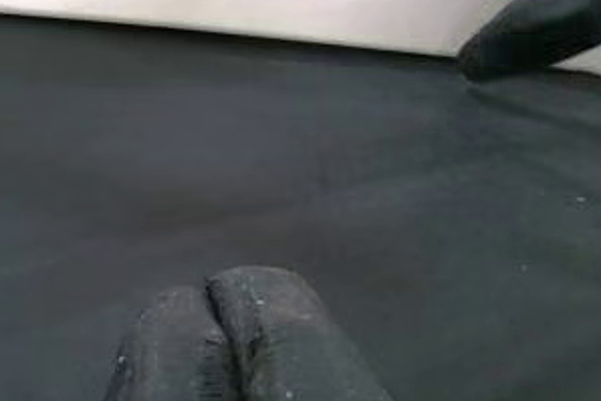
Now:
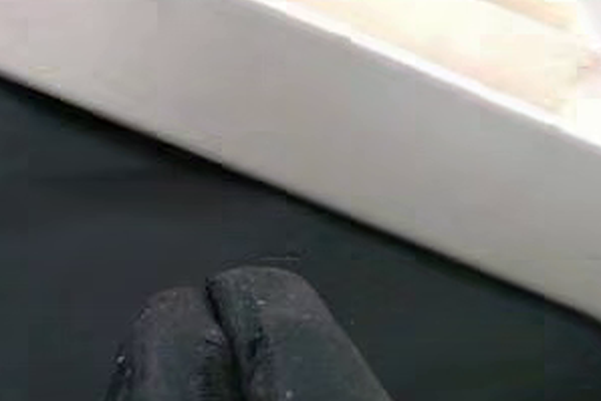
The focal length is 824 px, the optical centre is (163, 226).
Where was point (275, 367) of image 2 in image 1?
on the gripper
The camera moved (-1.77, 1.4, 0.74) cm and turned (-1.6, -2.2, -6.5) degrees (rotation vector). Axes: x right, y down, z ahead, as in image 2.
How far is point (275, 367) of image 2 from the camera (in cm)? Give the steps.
Match in image 1: it moves with the camera, so can't triangulate
Depth ≈ 6.8 cm
